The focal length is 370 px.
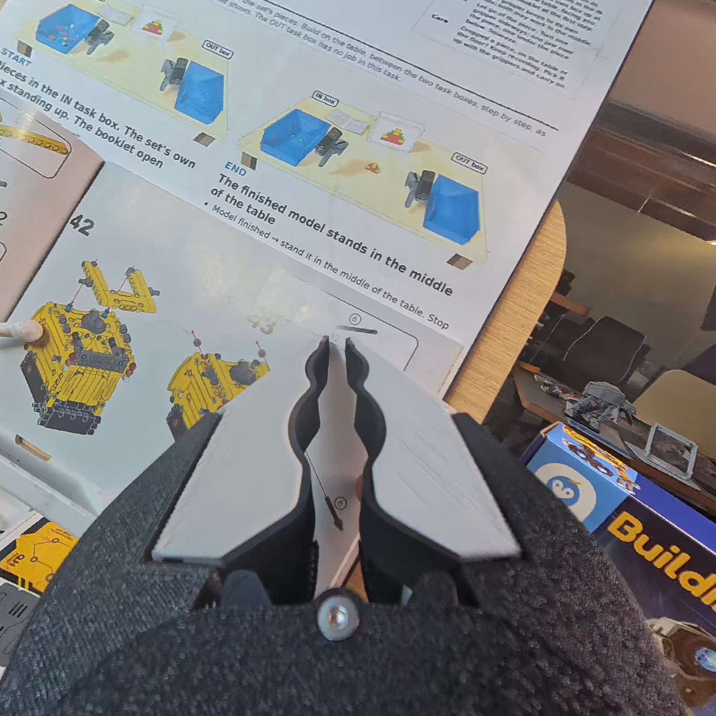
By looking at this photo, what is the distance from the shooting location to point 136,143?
0.177 meters

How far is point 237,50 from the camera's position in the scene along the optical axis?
185 millimetres

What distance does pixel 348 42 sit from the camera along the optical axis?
0.185 m

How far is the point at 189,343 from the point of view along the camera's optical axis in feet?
0.526

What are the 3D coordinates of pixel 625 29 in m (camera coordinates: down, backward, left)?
(-0.157, -0.195, -0.128)

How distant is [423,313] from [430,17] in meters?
0.148

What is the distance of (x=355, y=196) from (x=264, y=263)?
0.051 metres

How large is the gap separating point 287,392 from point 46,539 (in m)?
0.292

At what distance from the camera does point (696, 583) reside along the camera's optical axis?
23.4 centimetres

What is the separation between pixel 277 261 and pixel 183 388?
68mm

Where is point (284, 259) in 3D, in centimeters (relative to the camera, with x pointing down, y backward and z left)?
(-4.2, -16.4, 3.3)

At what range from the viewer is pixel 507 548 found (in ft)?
0.211

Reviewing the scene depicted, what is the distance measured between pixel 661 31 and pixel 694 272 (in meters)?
1.671

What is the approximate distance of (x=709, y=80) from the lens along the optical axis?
2.619 metres

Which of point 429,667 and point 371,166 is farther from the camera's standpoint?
point 371,166

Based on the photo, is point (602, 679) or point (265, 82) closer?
point (602, 679)

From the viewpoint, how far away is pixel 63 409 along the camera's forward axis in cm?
15.6

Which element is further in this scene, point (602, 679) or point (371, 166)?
point (371, 166)

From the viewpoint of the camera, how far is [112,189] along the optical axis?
0.555 ft

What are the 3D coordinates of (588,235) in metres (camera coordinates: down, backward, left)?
(-1.007, -3.254, -1.895)

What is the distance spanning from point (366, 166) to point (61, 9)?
17.7cm
